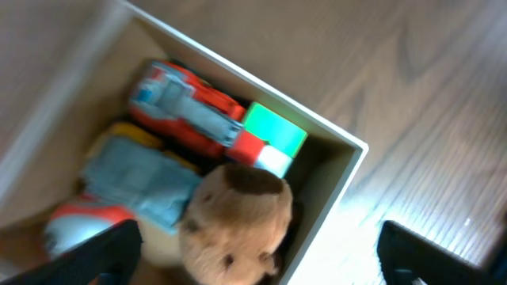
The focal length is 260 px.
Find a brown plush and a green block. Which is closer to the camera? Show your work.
Brown plush: at (236, 218), depth ≈ 15.0 cm
Green block: at (266, 125), depth ≈ 19.9 cm
Compare the depths: 15.0 < 19.9
Closer to the camera: brown plush
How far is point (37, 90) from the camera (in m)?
0.257
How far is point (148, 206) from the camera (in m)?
0.178
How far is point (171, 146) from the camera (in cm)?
20.9
